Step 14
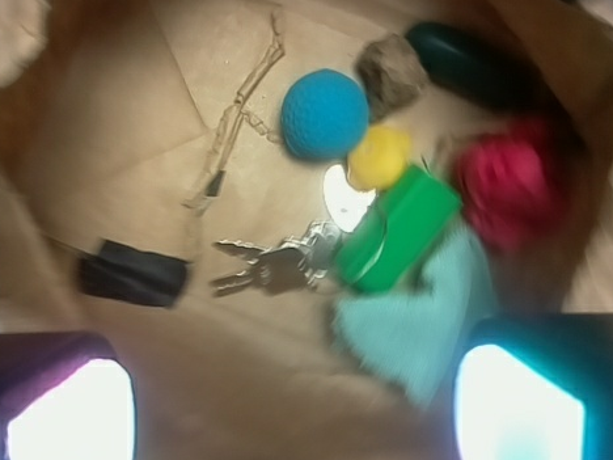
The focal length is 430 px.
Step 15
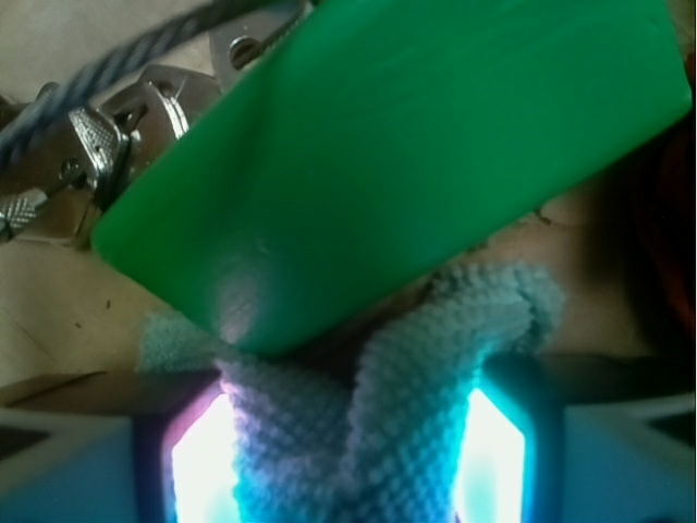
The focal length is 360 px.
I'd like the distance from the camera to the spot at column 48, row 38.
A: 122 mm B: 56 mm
B: 56 mm
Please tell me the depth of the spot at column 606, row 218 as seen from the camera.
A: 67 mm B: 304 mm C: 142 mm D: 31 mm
A: 67 mm
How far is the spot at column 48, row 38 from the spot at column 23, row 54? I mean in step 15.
6 mm.
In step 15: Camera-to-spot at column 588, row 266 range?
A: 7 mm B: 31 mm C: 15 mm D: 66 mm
D: 66 mm
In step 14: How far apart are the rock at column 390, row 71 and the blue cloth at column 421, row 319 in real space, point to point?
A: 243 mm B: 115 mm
B: 115 mm
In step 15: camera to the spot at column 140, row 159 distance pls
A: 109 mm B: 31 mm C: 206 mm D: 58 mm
D: 58 mm
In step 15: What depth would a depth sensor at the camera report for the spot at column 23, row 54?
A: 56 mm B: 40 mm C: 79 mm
A: 56 mm
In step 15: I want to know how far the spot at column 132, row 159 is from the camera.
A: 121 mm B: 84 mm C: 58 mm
C: 58 mm
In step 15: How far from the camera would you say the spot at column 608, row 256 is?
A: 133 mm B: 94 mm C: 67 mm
C: 67 mm
